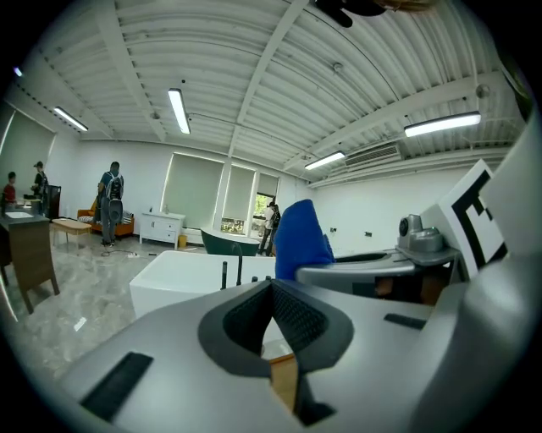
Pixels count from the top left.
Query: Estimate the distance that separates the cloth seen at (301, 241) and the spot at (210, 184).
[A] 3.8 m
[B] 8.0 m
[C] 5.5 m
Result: A
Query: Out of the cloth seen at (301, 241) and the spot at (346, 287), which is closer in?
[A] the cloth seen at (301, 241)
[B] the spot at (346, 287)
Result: B
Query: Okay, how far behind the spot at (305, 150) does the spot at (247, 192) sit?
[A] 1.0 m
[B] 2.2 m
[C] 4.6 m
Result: A
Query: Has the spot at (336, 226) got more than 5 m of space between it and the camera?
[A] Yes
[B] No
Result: B
